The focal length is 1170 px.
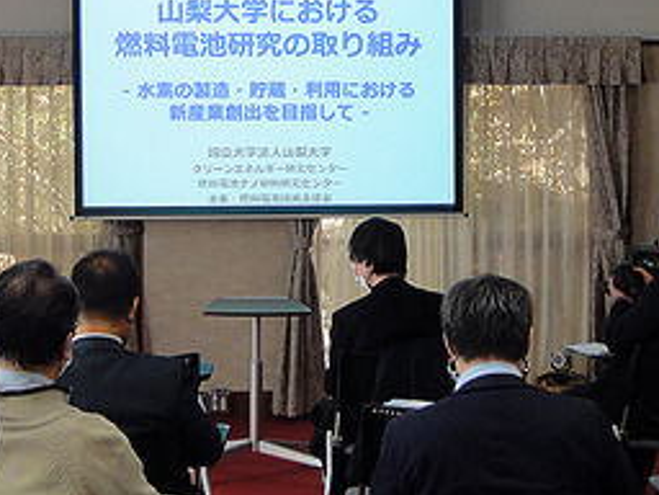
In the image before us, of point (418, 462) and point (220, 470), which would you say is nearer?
point (418, 462)

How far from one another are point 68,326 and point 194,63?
3924 mm

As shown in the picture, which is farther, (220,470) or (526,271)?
(526,271)

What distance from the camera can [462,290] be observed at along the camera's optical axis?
2556 mm

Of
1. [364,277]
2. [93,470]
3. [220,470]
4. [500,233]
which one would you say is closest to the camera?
[93,470]

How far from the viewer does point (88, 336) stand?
114 inches

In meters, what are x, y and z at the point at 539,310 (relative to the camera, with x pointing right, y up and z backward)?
(1.18, -0.35, -6.65)

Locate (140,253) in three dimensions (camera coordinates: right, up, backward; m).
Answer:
(-1.05, -0.04, -6.43)

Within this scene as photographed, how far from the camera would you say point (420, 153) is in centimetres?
622

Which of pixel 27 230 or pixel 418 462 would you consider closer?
pixel 418 462

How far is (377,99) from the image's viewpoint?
615cm

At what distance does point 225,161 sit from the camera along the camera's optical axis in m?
6.12

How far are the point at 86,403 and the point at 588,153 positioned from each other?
440 cm

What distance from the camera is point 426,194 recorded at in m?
6.24

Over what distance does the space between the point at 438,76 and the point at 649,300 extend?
2428 mm

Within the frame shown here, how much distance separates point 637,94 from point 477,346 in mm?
4528

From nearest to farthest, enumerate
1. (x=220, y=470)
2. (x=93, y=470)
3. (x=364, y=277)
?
(x=93, y=470)
(x=364, y=277)
(x=220, y=470)

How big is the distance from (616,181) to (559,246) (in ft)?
1.54

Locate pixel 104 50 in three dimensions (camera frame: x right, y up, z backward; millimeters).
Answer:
(-1168, 1020, -6018)

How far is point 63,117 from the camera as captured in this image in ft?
20.8

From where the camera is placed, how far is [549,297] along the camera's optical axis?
6639 mm

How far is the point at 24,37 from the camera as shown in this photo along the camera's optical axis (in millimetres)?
6268

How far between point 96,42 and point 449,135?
75.2 inches
